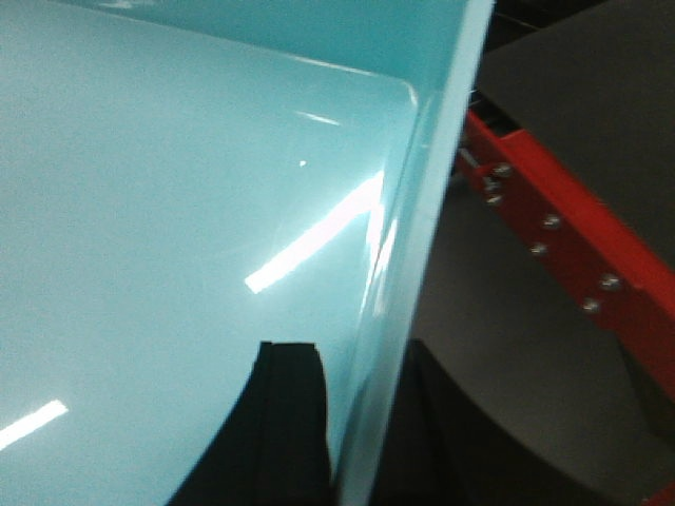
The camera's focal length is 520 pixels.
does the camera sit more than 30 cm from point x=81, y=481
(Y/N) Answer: N
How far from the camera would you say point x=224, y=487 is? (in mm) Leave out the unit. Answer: 67
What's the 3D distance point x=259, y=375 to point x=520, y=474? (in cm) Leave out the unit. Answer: 4.7
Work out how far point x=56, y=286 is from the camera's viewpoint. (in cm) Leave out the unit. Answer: 17.9
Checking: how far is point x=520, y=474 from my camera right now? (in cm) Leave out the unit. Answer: 6.6
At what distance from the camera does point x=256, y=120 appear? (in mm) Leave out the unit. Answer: 198
